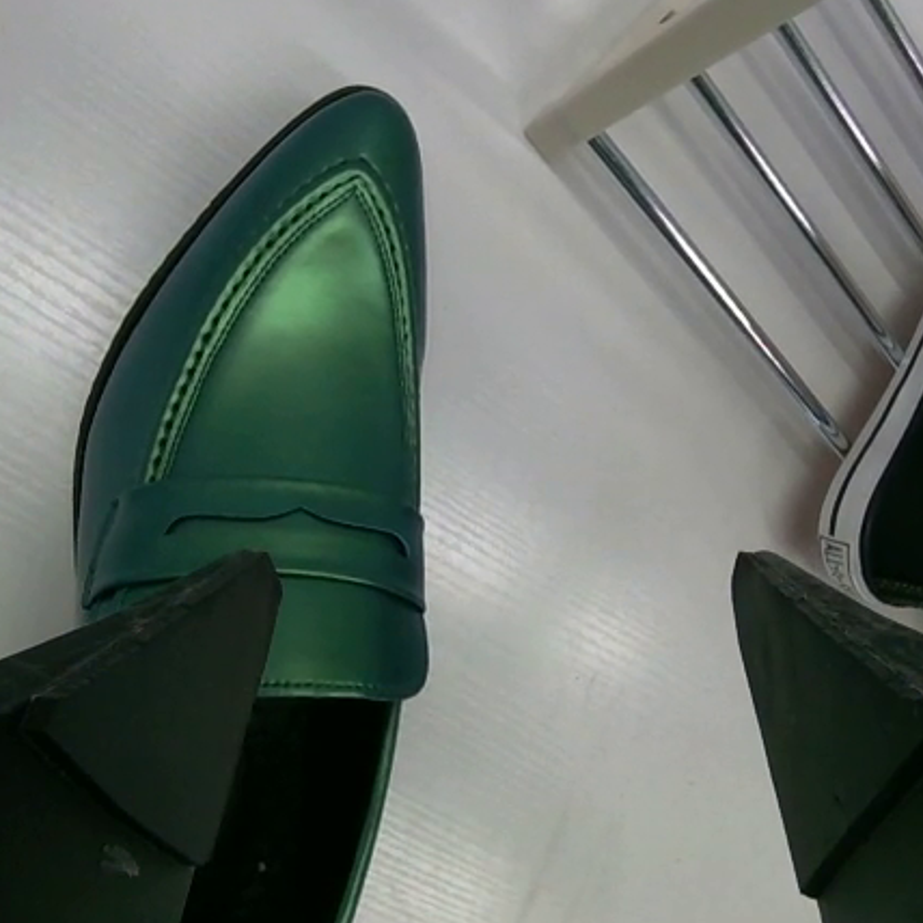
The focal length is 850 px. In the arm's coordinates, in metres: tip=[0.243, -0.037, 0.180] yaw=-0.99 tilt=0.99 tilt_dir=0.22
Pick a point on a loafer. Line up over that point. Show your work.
Loafer: pixel (253, 415)
Spot straight below the gripper: (351, 539)
Gap right in the picture ≈ -0.023 m
Gap up in the picture ≈ 0.036 m
Picture right, in the arm's axes = (cos(yaw), sin(yaw)) = (cos(-0.99), sin(-0.99)) = (0.549, -0.836)
Picture up, in the arm's axes = (-sin(yaw), cos(yaw)) = (0.836, 0.549)
Move = gap right × picture right + gap up × picture up = -0.023 × (0.549, -0.836) + 0.036 × (0.836, 0.549) = (0.017, 0.039) m
New position = tip + move = (0.243, -0.037) + (0.017, 0.039) = (0.260, 0.002) m
Distance to move = √(0.017² + 0.039²) = 0.043 m
Lined up to begin with (within 0.02 m)? 0.043 ≥ 0.02, so no
